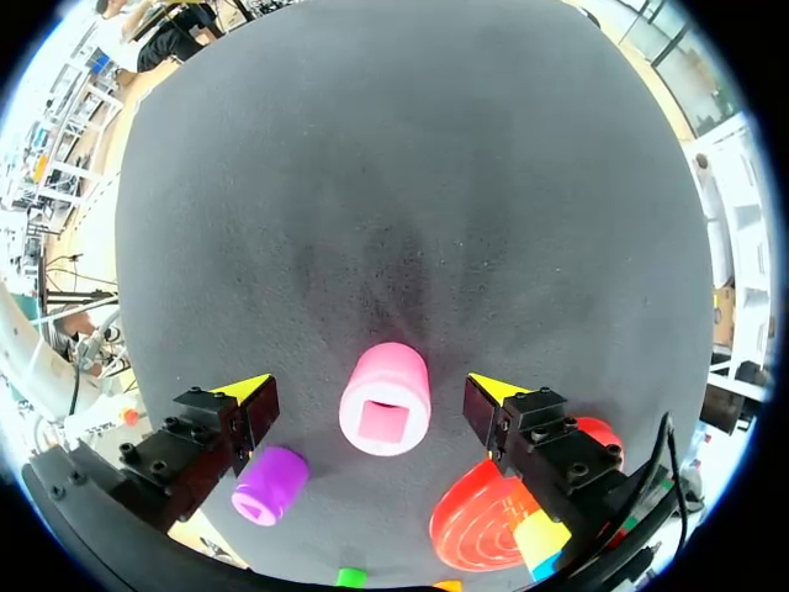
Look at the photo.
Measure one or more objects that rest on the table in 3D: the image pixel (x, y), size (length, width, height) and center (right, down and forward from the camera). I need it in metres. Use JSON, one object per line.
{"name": "pink cylinder", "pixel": [385, 408], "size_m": [0.037, 0.032, 0.051], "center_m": [-0.002, 0.042, 0.112]}

